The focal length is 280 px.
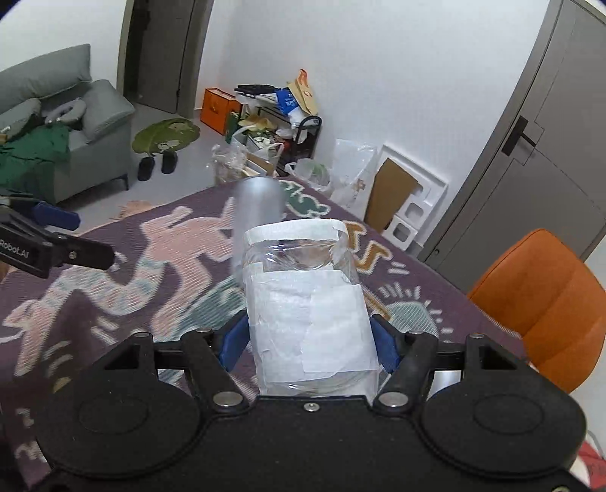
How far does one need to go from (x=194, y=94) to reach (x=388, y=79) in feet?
6.066

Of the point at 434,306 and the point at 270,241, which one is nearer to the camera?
the point at 270,241

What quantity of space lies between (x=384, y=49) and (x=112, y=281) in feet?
5.650

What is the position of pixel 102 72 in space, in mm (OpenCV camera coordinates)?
(-1576, -1360, 1378)

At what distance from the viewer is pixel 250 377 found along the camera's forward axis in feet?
0.893

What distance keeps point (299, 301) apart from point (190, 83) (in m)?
2.841

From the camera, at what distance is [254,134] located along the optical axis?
66.48 inches

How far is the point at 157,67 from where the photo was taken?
215.6 centimetres

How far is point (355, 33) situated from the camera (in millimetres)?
1346

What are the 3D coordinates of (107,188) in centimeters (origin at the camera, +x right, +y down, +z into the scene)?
(-127.3, -39.3, 141.2)

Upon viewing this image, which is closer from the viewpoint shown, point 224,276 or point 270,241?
point 270,241

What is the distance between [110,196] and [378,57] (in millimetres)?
1804

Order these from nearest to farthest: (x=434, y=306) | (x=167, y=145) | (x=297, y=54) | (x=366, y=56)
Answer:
(x=434, y=306) < (x=366, y=56) < (x=297, y=54) < (x=167, y=145)

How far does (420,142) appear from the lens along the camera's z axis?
4.762ft

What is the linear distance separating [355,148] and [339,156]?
0.103m

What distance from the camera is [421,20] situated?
3.547 ft

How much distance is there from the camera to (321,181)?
167.3cm

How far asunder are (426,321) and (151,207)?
1.581 feet

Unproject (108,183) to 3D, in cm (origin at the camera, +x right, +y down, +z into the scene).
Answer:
(-129.2, -43.1, 143.5)

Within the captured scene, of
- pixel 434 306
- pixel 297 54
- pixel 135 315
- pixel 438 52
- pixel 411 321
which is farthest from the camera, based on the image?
pixel 297 54

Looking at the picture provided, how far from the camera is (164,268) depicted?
333 millimetres

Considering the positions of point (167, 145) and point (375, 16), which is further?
point (167, 145)

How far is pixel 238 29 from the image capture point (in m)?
1.787
